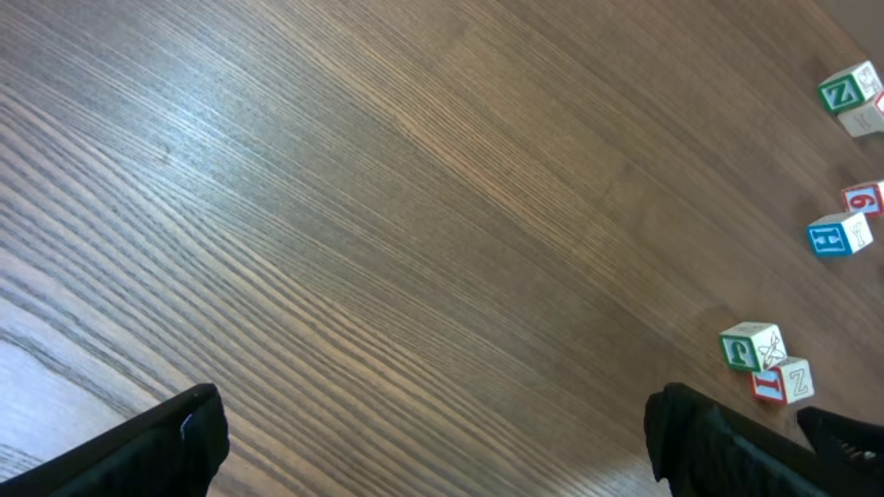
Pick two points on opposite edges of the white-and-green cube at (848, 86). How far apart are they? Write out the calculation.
Real size ≈ 3.6 cm
Edge pixels: (841, 70), (857, 105)
Apparent size = √((857 − 841)² + (105 − 70)²) = 38 px
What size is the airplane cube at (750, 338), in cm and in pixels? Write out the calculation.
Real size ≈ 4.0 cm
Edge pixels: (745, 321), (760, 370)
Apparent size = √((760 − 745)² + (370 − 321)²) = 51 px
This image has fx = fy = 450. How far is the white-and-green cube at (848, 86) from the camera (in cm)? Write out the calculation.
Distance = focal length × real size ÷ apparent size = 450 × 3.6 ÷ 38 = 42.6 cm
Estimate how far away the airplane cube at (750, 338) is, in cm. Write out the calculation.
Distance = focal length × real size ÷ apparent size = 450 × 4.0 ÷ 51 = 35.3 cm
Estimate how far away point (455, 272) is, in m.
0.311
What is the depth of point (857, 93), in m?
0.413
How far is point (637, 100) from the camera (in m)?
0.371
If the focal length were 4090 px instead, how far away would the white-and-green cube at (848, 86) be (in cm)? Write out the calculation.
Distance = focal length × real size ÷ apparent size = 4090 × 3.6 ÷ 38 = 387.5 cm
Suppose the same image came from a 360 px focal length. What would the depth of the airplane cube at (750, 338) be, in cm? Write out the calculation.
Distance = focal length × real size ÷ apparent size = 360 × 4.0 ÷ 51 = 28.2 cm
